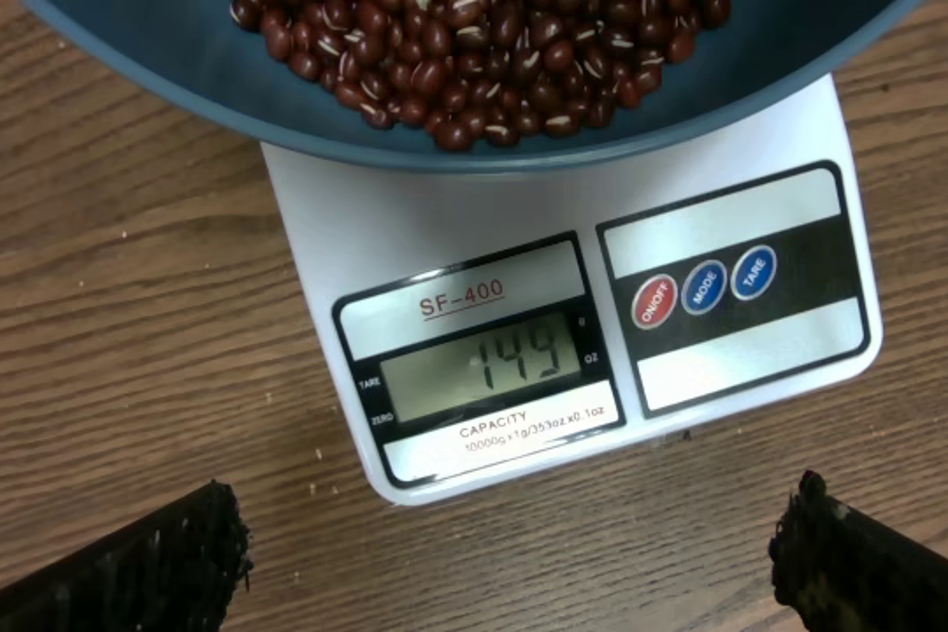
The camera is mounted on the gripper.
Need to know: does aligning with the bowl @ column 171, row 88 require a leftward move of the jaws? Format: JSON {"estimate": true}
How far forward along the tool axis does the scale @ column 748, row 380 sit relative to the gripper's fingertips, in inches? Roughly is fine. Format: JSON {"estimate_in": 3}
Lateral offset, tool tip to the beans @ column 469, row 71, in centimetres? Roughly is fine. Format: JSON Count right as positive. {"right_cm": -1}
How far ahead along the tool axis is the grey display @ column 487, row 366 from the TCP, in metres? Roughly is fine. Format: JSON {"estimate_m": 0.06}
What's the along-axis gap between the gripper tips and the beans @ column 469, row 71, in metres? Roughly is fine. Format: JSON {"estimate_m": 0.06}
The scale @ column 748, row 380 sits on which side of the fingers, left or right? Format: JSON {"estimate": "right"}
